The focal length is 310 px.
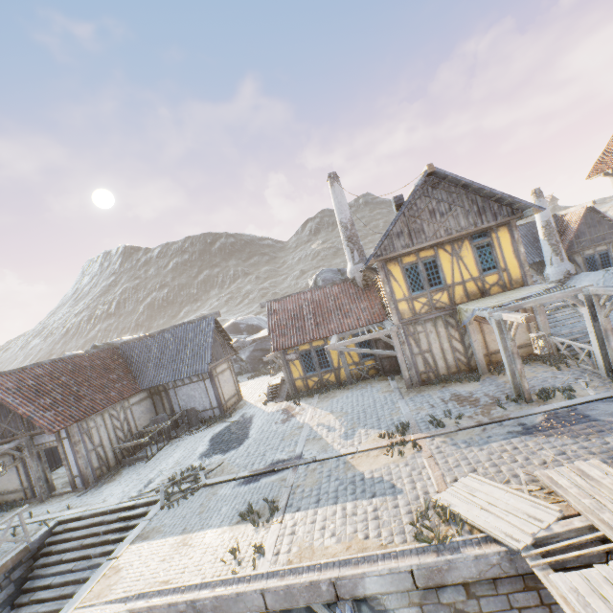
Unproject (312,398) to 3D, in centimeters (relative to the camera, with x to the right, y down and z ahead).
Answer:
(34, 498, 1650)

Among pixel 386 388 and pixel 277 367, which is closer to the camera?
pixel 386 388

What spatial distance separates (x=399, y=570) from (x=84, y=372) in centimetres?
1786

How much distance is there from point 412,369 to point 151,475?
474 inches

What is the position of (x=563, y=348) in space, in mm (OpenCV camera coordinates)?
(9807, 1589, 11688)

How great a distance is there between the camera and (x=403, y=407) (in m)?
12.1

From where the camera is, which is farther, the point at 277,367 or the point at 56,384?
the point at 277,367

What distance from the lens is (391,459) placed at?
29.3 feet

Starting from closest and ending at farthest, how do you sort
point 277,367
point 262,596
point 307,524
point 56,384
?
point 262,596
point 307,524
point 56,384
point 277,367

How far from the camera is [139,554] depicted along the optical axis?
812 centimetres

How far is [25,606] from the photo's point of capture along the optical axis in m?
9.51

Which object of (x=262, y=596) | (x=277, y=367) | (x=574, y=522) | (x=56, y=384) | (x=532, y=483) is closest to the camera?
(x=574, y=522)

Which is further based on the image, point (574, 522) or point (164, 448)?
point (164, 448)

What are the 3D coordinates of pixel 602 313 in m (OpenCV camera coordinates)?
(8.96, 0.22, 9.27)

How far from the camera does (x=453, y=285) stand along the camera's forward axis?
13258 millimetres

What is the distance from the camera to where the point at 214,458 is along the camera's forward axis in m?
12.7

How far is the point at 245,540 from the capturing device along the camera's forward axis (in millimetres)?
7445

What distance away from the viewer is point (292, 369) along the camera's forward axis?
17672mm

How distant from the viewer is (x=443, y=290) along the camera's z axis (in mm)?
13336

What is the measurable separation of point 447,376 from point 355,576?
31.5 ft

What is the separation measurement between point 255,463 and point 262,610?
212 inches

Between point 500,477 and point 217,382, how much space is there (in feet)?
49.2

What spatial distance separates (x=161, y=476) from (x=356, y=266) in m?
14.1
